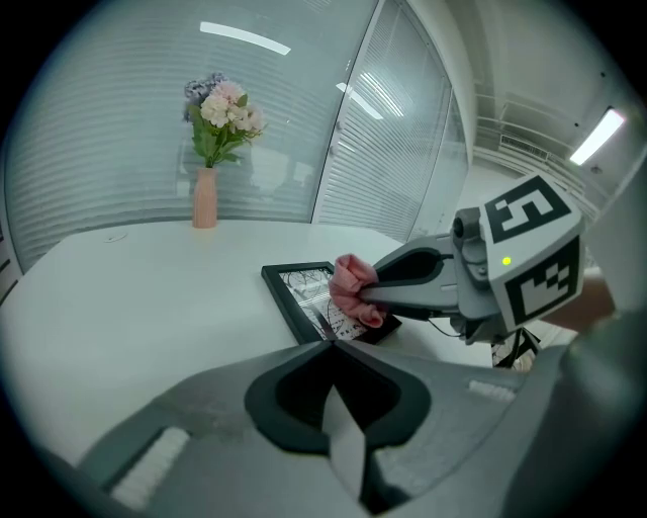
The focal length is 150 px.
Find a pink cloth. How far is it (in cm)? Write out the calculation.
Pixel: (354, 274)
Edge pixels: (347, 254), (360, 322)
Apparent size = √((360 − 347)² + (322 − 254)²) = 69 px
Real size ≈ 7.2 cm
Distance = focal length × real size / apparent size = 150 × 7.2 / 69 = 15.7 cm
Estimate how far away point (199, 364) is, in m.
0.08
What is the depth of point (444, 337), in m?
0.18
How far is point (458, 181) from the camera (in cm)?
174.7
